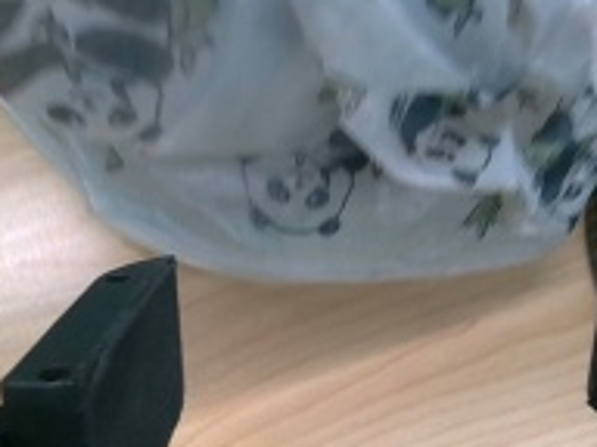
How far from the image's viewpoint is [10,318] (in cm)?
30.7

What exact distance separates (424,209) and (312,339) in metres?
0.08

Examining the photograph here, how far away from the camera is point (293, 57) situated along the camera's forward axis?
0.19 meters

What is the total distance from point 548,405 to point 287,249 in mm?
143

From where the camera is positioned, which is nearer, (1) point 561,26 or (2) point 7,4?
(2) point 7,4

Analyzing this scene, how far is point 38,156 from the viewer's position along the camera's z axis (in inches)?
13.02

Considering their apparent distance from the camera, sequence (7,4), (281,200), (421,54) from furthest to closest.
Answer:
1. (281,200)
2. (421,54)
3. (7,4)

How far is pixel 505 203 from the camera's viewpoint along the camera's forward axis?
0.26m

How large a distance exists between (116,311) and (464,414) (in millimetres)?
249

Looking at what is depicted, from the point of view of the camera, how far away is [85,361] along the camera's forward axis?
0.07 metres

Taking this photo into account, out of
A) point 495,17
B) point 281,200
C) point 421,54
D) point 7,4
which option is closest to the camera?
point 7,4

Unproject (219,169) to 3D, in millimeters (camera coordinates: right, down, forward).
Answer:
(-30, -20, 262)

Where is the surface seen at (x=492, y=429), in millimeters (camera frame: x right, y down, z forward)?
(89, 94, 299)

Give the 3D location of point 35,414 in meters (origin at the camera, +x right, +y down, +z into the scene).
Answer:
(-0.027, 0.020, 0.070)

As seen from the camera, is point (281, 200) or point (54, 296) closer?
point (281, 200)

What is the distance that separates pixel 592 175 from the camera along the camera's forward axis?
11.28 inches

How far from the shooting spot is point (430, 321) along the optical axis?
12.30 inches

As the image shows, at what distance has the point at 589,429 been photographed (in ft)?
0.98

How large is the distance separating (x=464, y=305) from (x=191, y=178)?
0.14m

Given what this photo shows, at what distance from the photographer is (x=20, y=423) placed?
70 millimetres

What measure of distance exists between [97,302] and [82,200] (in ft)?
0.81

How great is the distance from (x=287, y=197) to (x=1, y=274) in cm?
14.4
